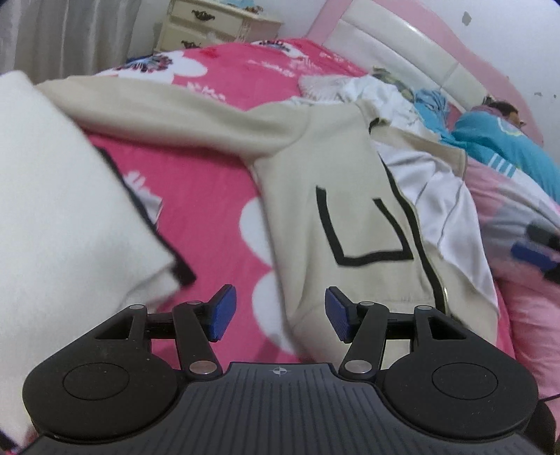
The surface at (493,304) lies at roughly 302 mm from the camera.
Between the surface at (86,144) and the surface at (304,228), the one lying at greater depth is the surface at (304,228).
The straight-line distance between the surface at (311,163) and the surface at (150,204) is 213 mm.
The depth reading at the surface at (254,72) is 513 mm.
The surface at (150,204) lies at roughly 212 mm from the camera.
